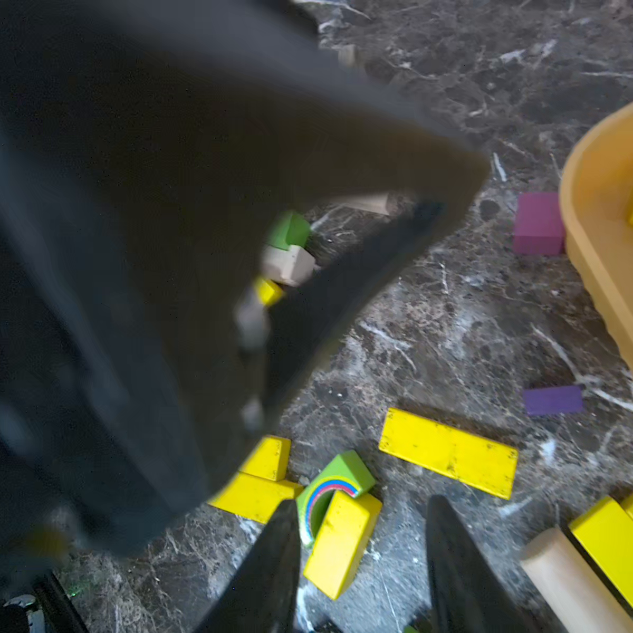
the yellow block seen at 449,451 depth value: 9 inches.
